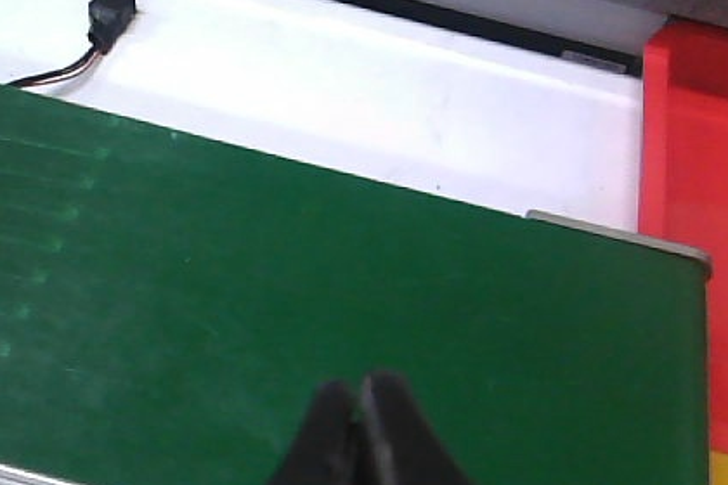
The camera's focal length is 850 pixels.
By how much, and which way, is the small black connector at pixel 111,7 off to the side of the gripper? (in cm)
Left 13.8 centimetres

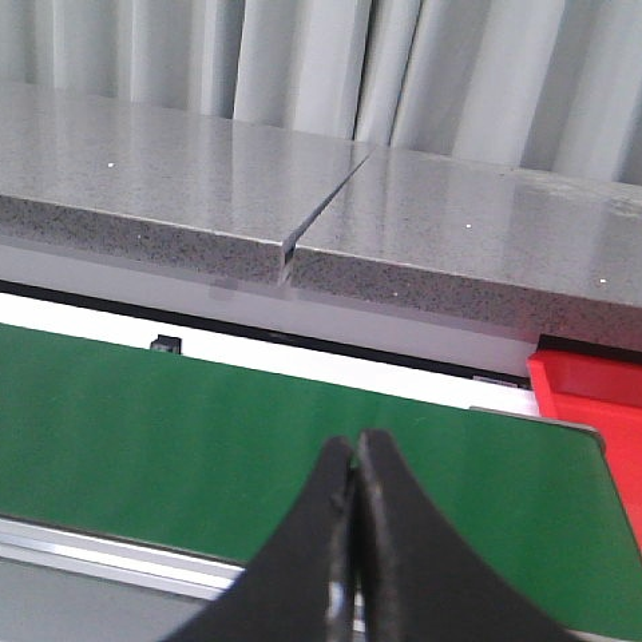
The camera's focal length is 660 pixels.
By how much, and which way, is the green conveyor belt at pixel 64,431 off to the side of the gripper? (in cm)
Left 14.1 centimetres

